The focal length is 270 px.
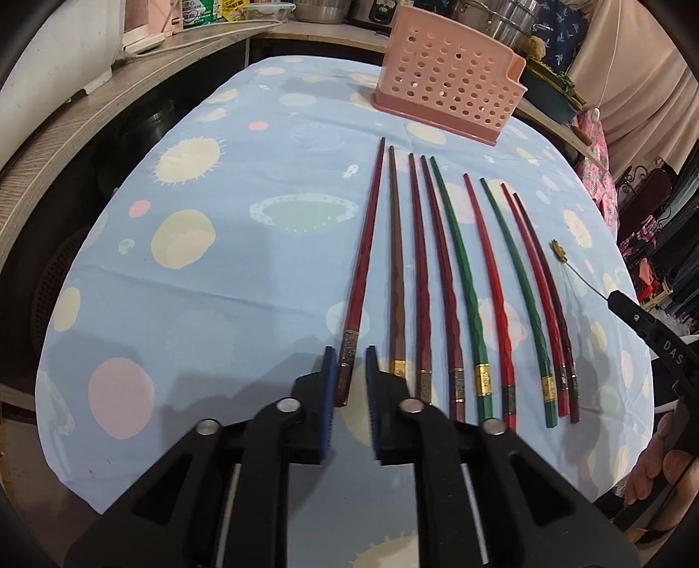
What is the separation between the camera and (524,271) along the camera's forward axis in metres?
0.192

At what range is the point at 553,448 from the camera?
12.5 cm

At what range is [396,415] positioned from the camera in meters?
0.078

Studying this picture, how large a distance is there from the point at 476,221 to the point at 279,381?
0.648 feet

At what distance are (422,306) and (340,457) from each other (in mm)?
99

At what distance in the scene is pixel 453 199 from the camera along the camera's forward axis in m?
0.219

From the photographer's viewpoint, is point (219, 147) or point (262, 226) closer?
point (262, 226)

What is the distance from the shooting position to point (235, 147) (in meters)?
0.203

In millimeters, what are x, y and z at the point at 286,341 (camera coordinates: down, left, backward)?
(31, 33, -136)

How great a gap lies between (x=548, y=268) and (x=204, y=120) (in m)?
0.380

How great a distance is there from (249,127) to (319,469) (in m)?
0.283

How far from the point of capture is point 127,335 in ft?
0.375

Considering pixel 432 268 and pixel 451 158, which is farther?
pixel 451 158

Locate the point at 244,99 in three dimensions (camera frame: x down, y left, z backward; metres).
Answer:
(-0.224, 0.128, -0.252)

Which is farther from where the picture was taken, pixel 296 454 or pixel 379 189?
pixel 379 189

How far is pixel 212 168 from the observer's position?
0.185m

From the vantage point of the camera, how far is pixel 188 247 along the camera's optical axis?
0.490 ft
